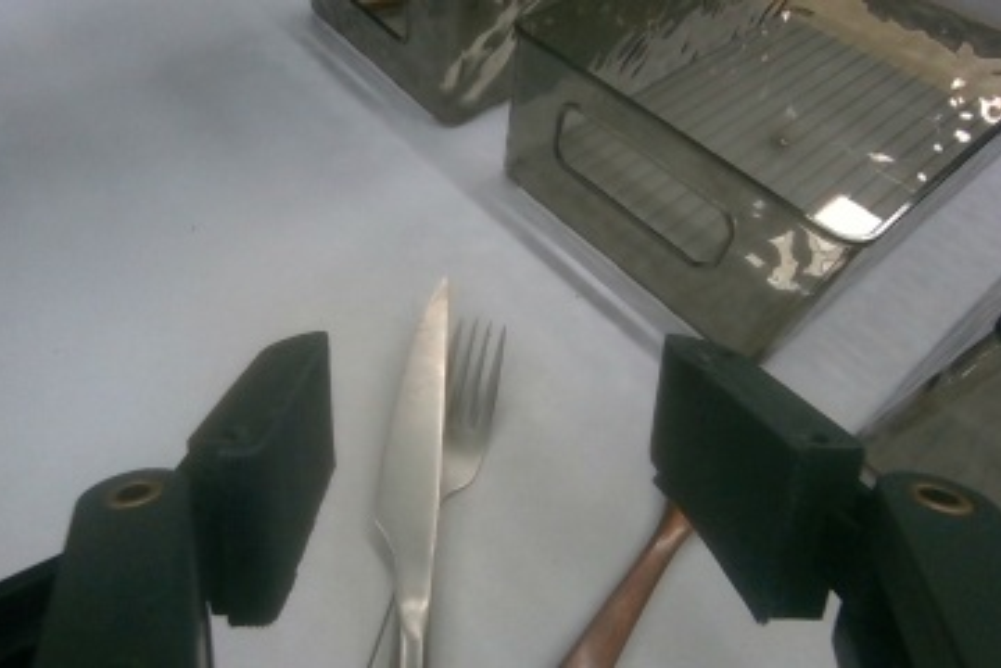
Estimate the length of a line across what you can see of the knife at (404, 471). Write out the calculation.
Real size ≈ 2.0 cm
Edge pixels: (381, 470), (439, 474)
Size in the image = √((439 - 381)² + (474 - 470)²) = 58 px
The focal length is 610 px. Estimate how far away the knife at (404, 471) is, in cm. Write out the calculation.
Distance from the camera = focal length · real size / size in the image = 610 · 2.0 / 58 = 21.0 cm
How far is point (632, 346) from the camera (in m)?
0.25
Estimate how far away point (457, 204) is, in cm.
29.2
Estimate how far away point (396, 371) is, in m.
0.24
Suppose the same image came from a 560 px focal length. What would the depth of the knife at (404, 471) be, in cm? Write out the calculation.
Distance from the camera = focal length · real size / size in the image = 560 · 2.0 / 58 = 19.3 cm
